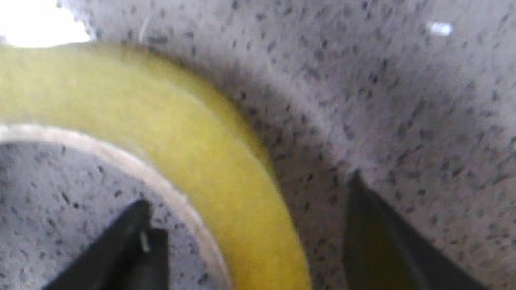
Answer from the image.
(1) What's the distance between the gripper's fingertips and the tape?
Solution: 40 mm.
